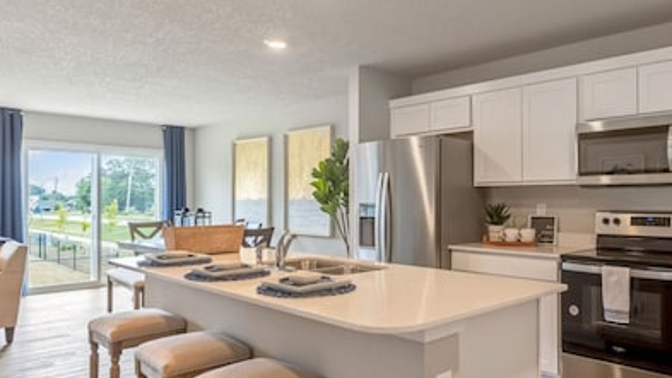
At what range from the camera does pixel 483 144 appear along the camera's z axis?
4228 millimetres

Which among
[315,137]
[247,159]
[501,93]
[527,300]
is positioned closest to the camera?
[527,300]

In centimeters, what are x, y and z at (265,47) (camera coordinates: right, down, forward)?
(-52, -109, 443)

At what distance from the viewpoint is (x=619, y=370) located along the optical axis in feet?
9.64

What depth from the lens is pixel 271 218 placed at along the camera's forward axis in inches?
290

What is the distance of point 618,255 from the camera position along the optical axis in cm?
313

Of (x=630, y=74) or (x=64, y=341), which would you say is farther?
(x=64, y=341)

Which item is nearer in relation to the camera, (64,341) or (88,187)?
(64,341)

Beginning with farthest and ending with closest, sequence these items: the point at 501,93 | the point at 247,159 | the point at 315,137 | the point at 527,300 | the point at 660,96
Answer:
the point at 247,159, the point at 315,137, the point at 501,93, the point at 660,96, the point at 527,300

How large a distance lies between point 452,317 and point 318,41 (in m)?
3.12

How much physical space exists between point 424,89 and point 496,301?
12.5ft

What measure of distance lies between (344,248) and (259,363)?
13.9ft

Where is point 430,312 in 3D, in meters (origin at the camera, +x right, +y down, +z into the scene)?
(0.29, 0.38, 1.61)

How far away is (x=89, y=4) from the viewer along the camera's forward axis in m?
3.62

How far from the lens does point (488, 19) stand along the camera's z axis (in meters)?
3.61

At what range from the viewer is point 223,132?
8.57m

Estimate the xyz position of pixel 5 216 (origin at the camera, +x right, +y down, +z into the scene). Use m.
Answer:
(-4.15, 0.38, 7.58)

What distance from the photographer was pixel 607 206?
12.1 ft

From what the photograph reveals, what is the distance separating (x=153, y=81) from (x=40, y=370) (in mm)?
2855

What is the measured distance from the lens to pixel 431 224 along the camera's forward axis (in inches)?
160

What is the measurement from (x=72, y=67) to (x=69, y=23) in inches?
54.0

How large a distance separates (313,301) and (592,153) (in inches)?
98.9

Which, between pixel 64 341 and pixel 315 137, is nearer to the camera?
pixel 64 341
